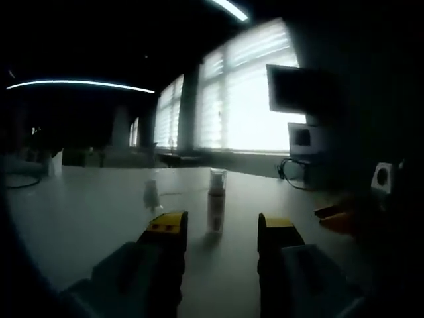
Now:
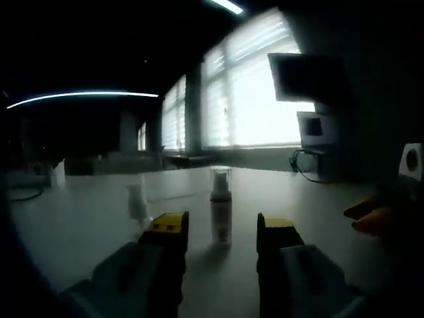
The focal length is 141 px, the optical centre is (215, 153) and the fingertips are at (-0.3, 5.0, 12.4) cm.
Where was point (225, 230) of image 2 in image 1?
[219, 220]
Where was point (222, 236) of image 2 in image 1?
[216, 225]
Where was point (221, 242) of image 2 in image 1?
[215, 231]
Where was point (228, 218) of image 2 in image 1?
[223, 212]
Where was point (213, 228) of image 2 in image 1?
[209, 220]
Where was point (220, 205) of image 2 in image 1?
[217, 200]
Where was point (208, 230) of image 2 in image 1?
[204, 224]
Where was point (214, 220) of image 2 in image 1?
[210, 213]
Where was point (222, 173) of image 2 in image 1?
[218, 174]
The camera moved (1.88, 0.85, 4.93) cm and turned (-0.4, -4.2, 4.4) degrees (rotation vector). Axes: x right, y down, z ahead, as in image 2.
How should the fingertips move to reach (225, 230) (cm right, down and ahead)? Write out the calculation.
Same point in image 1: (219, 220)
Lens distortion: large, but it mostly cancels out here
Without the rotation = (219, 220) rotated by (0.4, 4.2, -4.4) degrees = (234, 218)
Disparity in y = 218 − 230 = -12 px
Pixels from centre = 218 − 153 = 65 px
Depth = (focal length × move down − pixels from centre × move ahead) ÷ disparity = (141 × 0.85 − 65 × 4.93) ÷ (-12) = (119.85 − 320.45) ÷ (-12) = -200.6 ÷ (-12) = 16.7 cm
Right of the camera ≈ 1.3 cm
Down from the camera ≈ 10.4 cm
From the fingertips = (right, down, depth) − fingertips = (1.3, 10.4, 16.7) − (-0.3, 5.0, 12.4) = (1.6, 5.4, 4.3) cm
Between the fingers? no
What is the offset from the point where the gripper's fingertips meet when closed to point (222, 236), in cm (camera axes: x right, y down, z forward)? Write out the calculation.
Same point in image 1: (216, 225)
Lens distortion: too large to triangulate
Estimated depth ≈ 17.4 cm
Right of the camera ≈ 0.9 cm
Down from the camera ≈ 11.7 cm
From the fingertips = (right, down, depth) − fingertips = (0.9, 11.7, 17.4) − (-0.3, 5.0, 12.4) = (1.2, 6.7, 5.0) cm
Between the fingers? no
